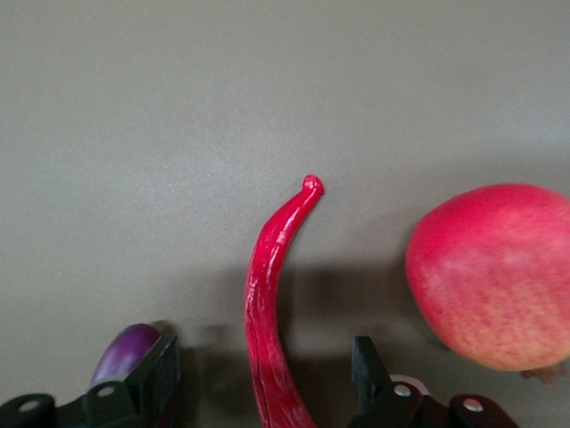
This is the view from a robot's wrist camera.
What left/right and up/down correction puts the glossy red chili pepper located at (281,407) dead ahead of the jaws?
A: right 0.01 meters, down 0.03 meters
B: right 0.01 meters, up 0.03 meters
A
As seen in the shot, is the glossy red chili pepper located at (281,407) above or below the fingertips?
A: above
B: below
B
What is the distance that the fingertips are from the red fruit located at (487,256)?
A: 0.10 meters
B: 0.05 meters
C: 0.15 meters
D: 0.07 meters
A
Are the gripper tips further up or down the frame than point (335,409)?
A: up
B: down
A
